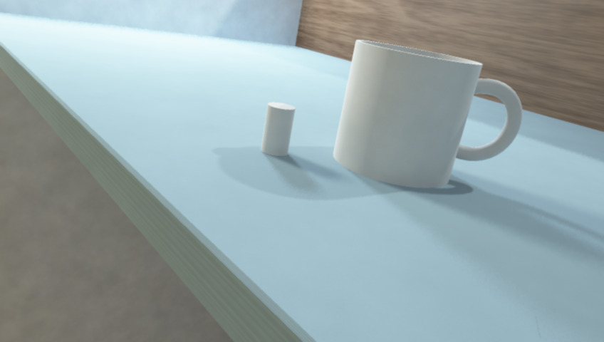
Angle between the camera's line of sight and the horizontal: 19 degrees
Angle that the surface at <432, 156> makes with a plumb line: 0 degrees
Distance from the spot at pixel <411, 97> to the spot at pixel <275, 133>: 9 centimeters
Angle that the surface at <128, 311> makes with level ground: 90 degrees
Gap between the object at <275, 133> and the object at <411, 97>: 3 centimeters
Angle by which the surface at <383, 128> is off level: 90 degrees
